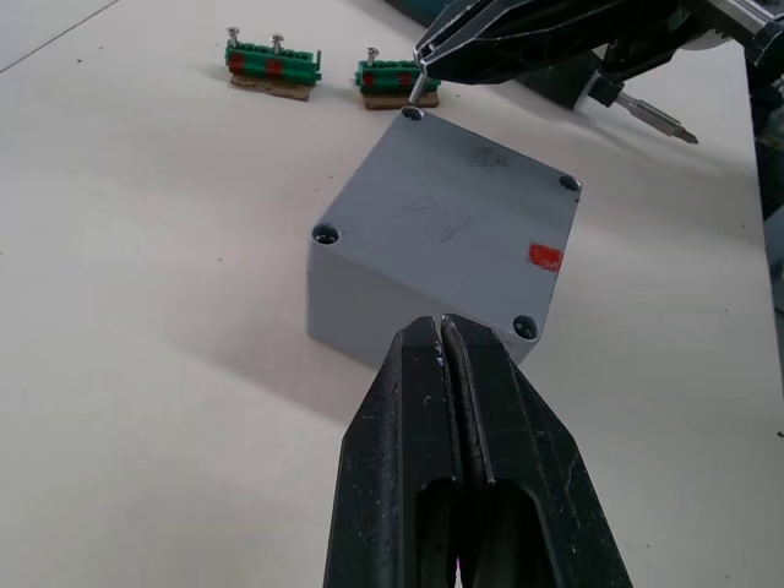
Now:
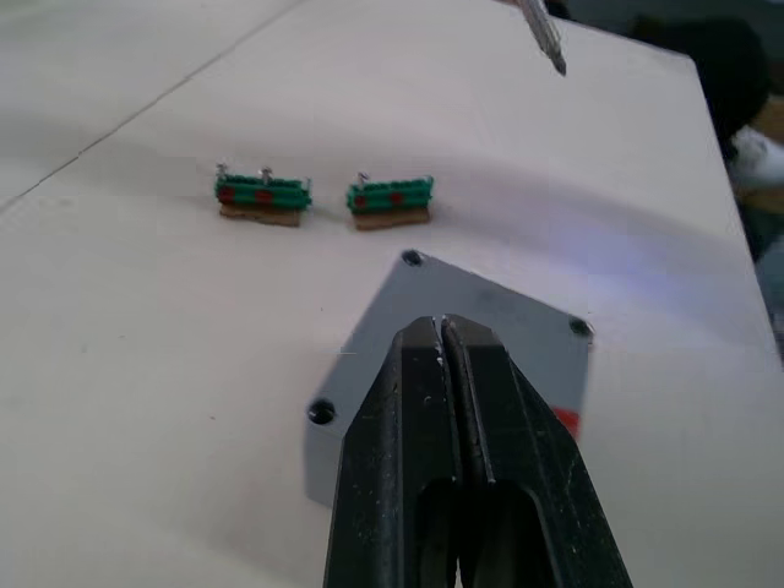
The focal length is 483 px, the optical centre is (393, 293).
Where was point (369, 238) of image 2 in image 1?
[377, 116]
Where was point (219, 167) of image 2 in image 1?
[230, 31]
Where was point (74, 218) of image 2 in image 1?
[86, 76]
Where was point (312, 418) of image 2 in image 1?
[317, 239]
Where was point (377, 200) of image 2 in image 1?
[386, 78]
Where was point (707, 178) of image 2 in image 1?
[724, 88]
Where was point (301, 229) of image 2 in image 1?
[311, 104]
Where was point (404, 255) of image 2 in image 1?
[405, 112]
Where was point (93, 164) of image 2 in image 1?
[104, 26]
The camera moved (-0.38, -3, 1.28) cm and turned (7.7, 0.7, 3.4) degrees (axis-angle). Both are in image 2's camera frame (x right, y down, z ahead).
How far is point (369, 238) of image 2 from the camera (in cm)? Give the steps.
In image 1: (377, 116)
Lens distortion: small
With the camera's turn undone = (377, 116) rotated by (-7.7, -0.7, -3.4) degrees = (364, 188)
Parallax in y = 188 − 238 = -50 px
Pixels from centre = 188 − 293 = -105 px
Depth = (focal length × move down − pixels from centre × move ahead) ÷ parallax = (483 × (-3) − (-105) × 1.28) ÷ (-50) = (-1449 − (-134.4)) ÷ (-50) = -1314.6 ÷ (-50) = 26.3 cm
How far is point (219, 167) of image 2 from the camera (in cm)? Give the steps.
In image 1: (230, 31)
Lens distortion: small
With the camera's turn undone = (230, 31) rotated by (-7.7, -0.7, -3.4) degrees = (221, 118)
Parallax in y = 118 − 167 = -49 px
Pixels from centre = 118 − 293 = -175 px
Depth = (focal length × move down − pixels from centre × move ahead) ÷ parallax = (483 × (-3) − (-175) × 1.28) ÷ (-49) = (-1449 − (-224)) ÷ (-49) = -1225 ÷ (-49) = 25.0 cm
